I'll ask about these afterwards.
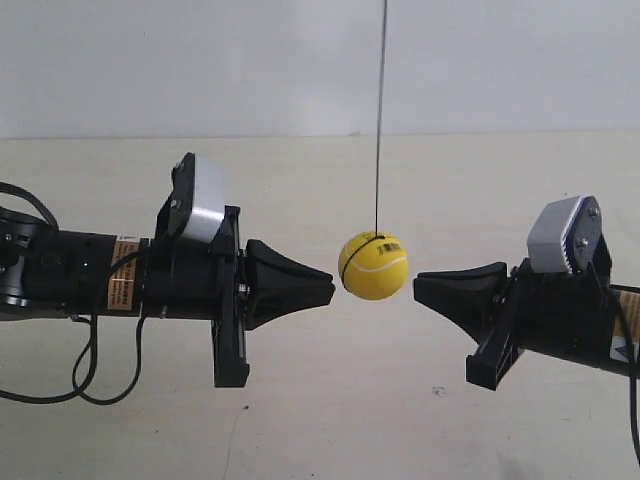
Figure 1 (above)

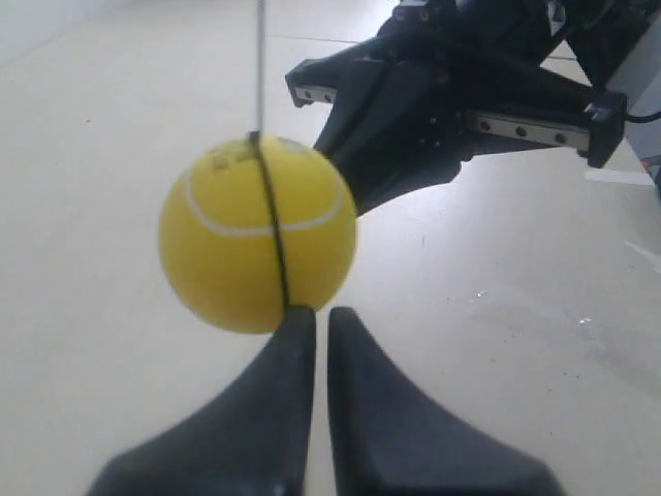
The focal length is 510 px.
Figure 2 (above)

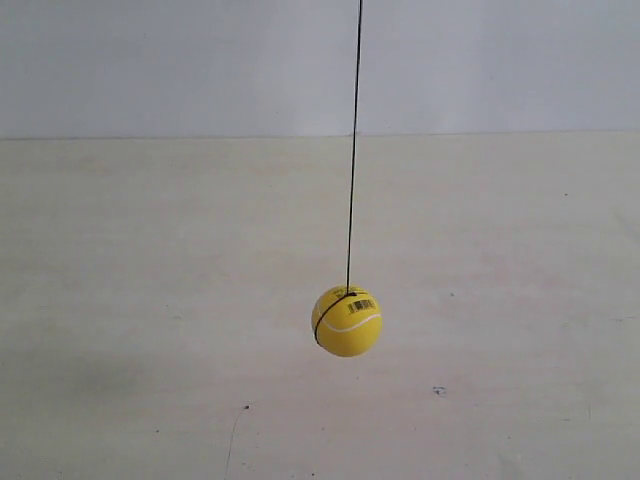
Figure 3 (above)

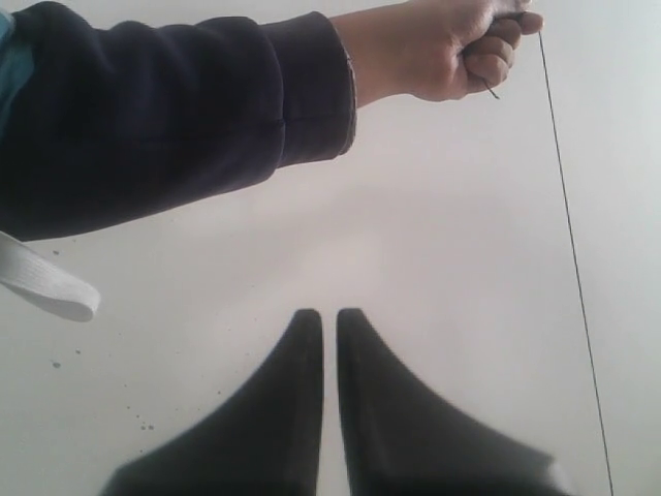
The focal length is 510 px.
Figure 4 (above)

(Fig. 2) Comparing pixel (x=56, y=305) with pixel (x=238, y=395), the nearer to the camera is pixel (x=238, y=395).
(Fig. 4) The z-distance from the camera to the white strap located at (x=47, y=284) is 15.0 cm.
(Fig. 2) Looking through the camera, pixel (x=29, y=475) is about 24.2 cm away.
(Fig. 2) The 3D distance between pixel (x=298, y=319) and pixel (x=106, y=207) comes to 34.8 cm.
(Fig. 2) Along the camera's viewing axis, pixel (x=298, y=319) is 10.7 cm out.
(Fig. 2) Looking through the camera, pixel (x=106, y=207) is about 40.8 cm away.
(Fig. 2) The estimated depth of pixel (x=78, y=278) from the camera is 34.6 cm.
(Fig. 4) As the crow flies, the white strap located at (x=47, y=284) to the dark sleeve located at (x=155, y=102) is 7.3 cm.
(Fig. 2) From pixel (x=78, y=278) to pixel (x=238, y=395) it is 31.0 cm.
